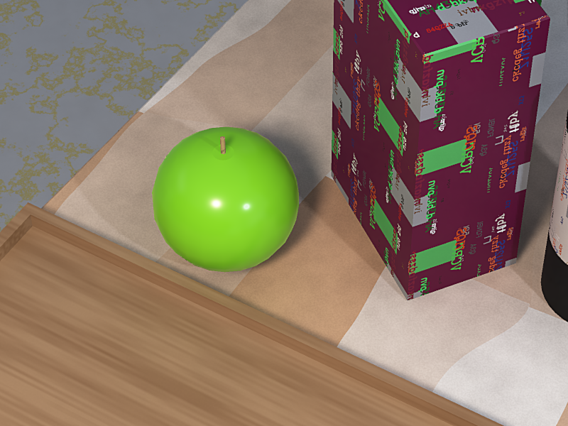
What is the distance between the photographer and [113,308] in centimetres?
87.0

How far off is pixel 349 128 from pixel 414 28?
12.6 centimetres

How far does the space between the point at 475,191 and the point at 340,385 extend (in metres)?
0.114

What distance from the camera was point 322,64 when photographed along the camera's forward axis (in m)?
0.990

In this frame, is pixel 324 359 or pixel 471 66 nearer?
pixel 471 66

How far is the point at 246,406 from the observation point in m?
0.829

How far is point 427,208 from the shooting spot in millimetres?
826

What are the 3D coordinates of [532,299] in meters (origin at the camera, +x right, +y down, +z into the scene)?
(0.126, 0.044, 0.874)

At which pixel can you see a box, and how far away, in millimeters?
[437,130], 787 millimeters

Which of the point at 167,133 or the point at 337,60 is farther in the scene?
the point at 167,133

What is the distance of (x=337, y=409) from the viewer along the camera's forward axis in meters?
0.827

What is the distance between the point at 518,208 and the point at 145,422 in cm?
21.1

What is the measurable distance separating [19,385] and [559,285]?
269 millimetres

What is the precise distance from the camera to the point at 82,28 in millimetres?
2215

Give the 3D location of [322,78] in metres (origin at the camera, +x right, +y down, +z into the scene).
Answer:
(0.022, -0.077, 0.983)

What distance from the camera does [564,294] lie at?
853mm

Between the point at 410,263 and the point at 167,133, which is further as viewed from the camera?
the point at 167,133

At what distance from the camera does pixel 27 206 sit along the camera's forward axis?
0.904m
